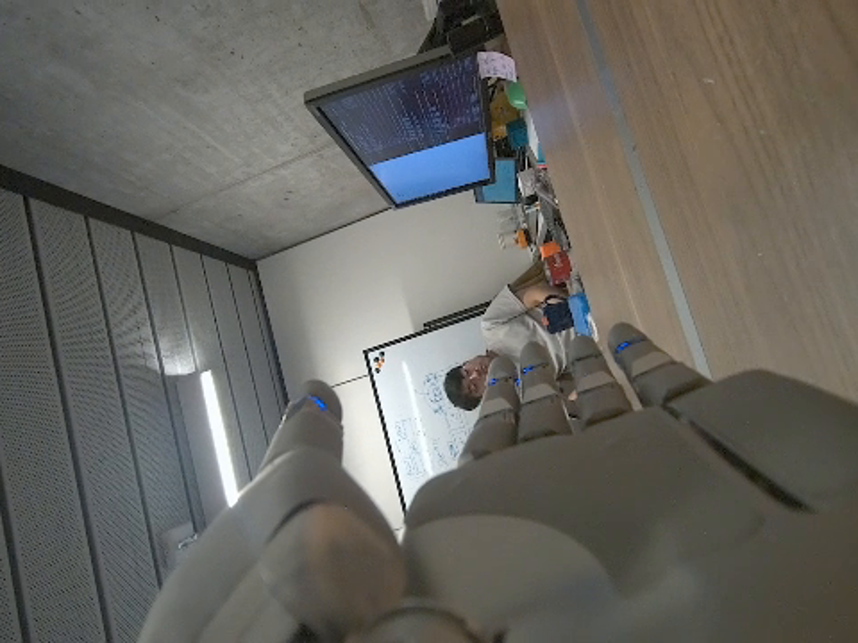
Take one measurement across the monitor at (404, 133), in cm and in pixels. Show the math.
Real size ≈ 36.2 cm
Endpoints: (345, 152), (487, 108)
Size in the image = sqrt((487 - 345)^2 + (152 - 108)^2) = 149 px
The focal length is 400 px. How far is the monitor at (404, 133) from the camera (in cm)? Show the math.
Depth = focal length * real size / size in the image = 400 * 36.2 / 149 = 97.2 cm
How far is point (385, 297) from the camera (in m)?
2.476
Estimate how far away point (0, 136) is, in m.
1.216
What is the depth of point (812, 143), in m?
0.149
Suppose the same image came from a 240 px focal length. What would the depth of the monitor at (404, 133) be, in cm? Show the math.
Depth = focal length * real size / size in the image = 240 * 36.2 / 149 = 58.3 cm
